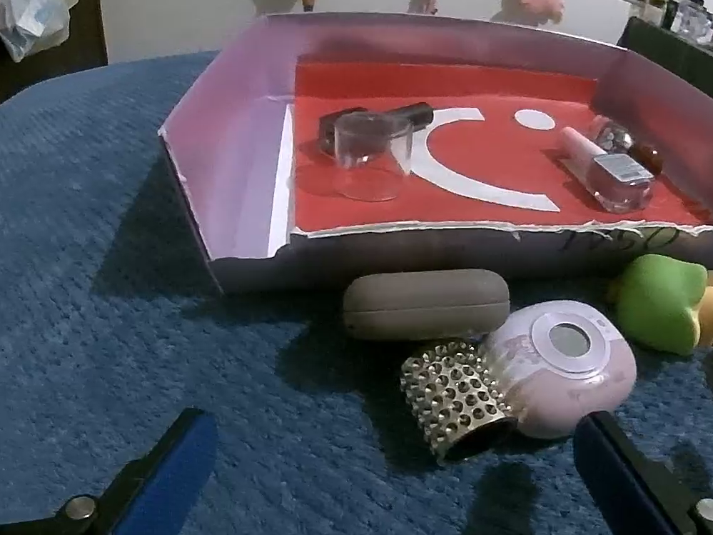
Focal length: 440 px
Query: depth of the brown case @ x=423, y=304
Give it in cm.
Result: About 12.2 cm.
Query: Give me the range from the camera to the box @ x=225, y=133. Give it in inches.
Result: About 7.2 in.
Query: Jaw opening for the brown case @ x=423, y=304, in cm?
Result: About 2.0 cm.
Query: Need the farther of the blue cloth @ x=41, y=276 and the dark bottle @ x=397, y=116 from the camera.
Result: The dark bottle.
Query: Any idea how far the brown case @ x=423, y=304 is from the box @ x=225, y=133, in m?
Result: About 0.129 m.
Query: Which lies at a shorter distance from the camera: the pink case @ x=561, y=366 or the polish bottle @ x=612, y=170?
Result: The pink case.
